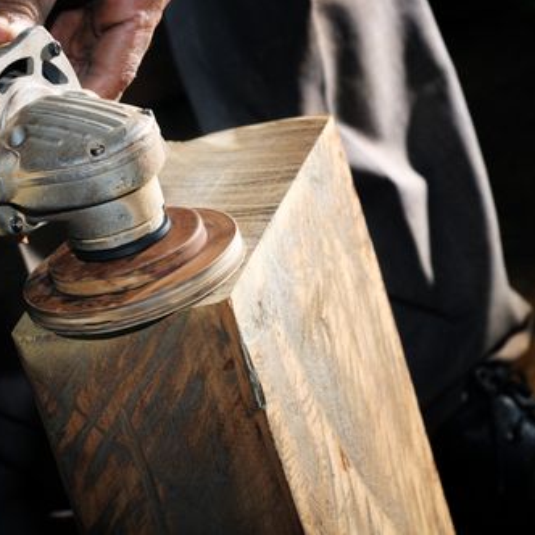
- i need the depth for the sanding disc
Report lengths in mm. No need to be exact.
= 653
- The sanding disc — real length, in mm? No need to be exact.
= 101
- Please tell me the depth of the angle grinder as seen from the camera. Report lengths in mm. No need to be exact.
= 644
